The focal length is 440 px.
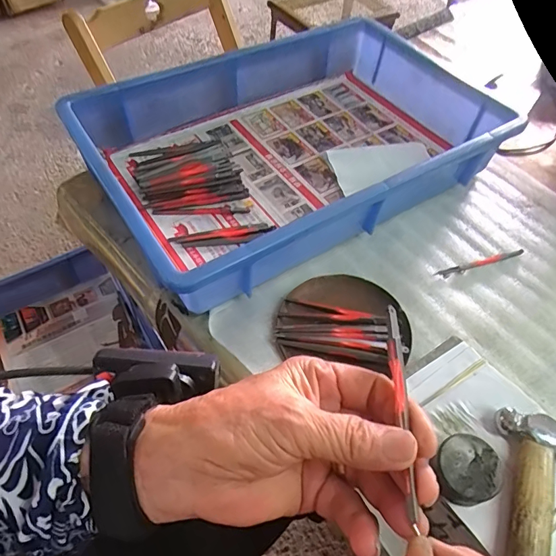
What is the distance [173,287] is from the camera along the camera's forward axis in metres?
0.33

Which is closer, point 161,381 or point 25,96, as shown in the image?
point 161,381

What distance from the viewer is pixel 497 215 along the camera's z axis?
49.3 cm

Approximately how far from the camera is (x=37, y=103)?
4.737ft

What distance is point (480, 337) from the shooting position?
15.81 inches

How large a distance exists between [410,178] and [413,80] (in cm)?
24.4

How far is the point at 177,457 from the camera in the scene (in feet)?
0.63

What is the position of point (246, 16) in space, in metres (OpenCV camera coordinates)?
(-0.137, -1.142, 1.907)

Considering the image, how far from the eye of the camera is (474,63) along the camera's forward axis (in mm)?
718

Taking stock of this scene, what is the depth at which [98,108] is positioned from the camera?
47.4cm

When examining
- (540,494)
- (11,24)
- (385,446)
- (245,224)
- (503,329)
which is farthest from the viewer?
(11,24)

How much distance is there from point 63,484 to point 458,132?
0.54 metres

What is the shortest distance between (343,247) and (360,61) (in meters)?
0.34

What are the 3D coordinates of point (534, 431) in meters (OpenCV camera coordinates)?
(0.162, 0.097, 0.276)

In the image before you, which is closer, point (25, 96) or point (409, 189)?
point (409, 189)

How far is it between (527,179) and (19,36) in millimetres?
1863

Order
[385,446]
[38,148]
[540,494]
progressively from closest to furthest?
[385,446], [540,494], [38,148]

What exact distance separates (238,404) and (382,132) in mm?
476

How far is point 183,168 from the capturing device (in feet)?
1.58

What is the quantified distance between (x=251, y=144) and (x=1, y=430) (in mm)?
418

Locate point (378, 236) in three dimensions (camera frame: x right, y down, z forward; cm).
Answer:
(10.6, -4.4, 46.0)

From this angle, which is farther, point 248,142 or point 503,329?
point 248,142

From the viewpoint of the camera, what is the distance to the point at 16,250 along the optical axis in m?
1.12
